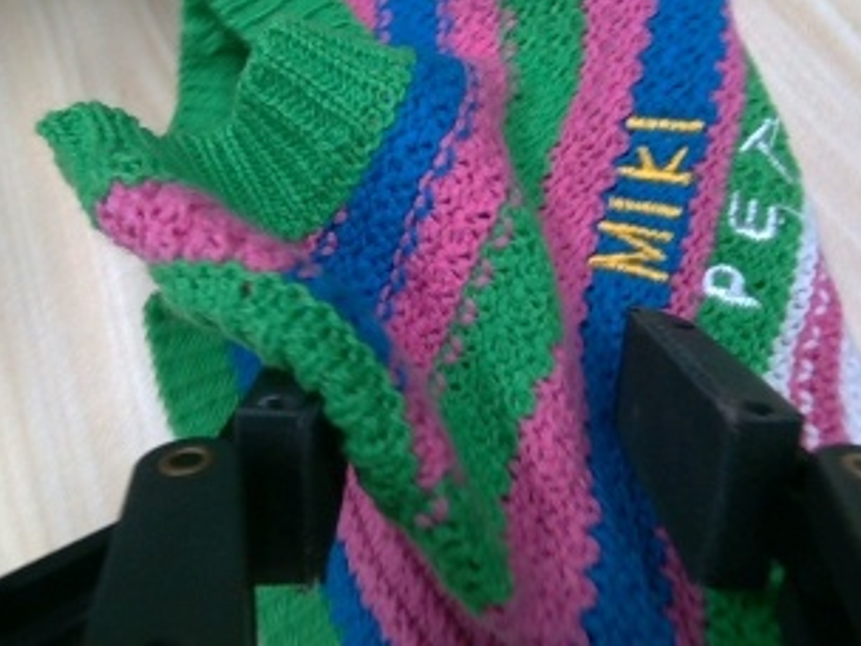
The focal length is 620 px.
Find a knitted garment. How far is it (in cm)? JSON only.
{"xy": [465, 162], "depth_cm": 9.9}
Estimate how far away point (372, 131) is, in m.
0.106
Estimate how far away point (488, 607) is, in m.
0.083
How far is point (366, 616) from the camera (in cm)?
8.8
